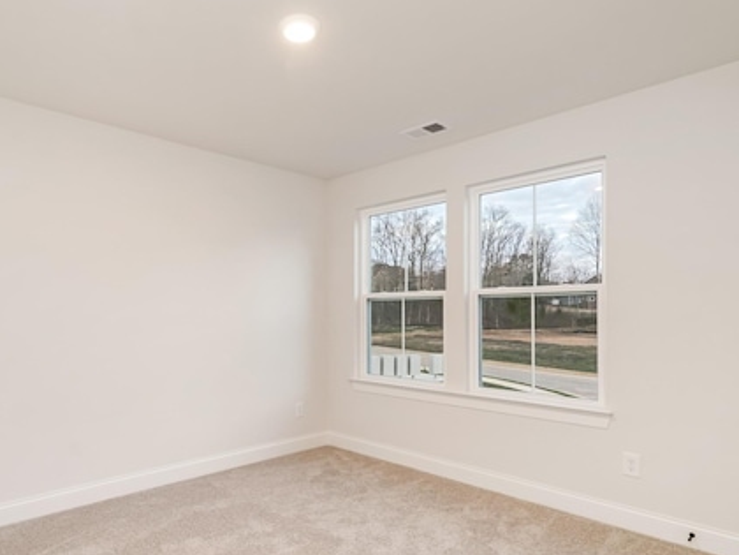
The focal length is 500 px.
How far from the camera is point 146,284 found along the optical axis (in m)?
3.25

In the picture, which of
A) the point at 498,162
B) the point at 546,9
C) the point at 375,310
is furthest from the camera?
the point at 375,310

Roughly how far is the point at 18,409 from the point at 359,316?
106 inches

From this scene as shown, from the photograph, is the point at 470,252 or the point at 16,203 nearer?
the point at 16,203

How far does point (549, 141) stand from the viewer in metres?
3.38

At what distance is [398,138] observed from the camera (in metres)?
3.65

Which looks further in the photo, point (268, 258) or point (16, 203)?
point (268, 258)

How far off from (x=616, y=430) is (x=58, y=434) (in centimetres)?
327

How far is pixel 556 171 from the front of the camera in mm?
3423

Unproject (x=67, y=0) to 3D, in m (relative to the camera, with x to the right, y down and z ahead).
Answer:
(-1.20, -1.09, 1.90)

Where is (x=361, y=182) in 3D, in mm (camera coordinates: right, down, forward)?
(-98, -807, 4428)

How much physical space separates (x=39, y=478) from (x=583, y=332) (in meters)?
3.38

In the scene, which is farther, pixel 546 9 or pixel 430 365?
pixel 430 365

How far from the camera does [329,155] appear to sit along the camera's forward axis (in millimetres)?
3979

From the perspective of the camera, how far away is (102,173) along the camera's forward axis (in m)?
3.07

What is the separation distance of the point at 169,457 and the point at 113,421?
51 centimetres

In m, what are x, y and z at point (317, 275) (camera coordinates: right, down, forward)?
(-0.49, -0.01, 4.54)

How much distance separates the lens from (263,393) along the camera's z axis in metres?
3.96

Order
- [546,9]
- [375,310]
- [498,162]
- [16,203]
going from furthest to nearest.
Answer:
[375,310] > [498,162] > [16,203] > [546,9]

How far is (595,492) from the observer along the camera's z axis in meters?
3.06

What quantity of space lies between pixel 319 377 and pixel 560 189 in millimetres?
2430

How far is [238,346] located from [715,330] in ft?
9.63

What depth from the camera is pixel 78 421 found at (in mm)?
2816
